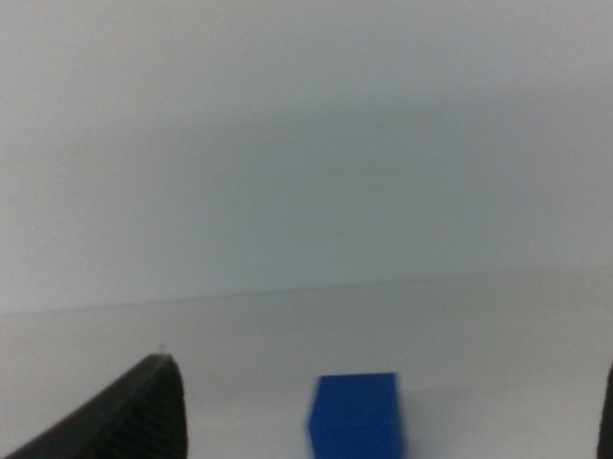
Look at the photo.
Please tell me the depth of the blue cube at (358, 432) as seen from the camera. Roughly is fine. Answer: 0.38 metres
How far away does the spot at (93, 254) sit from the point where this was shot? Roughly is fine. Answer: 0.69 metres
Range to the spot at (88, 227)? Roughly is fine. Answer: 0.68 metres
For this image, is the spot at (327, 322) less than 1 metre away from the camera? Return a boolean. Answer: True
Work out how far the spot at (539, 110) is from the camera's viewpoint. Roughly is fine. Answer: 0.60 metres
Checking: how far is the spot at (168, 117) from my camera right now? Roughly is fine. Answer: 0.64 metres
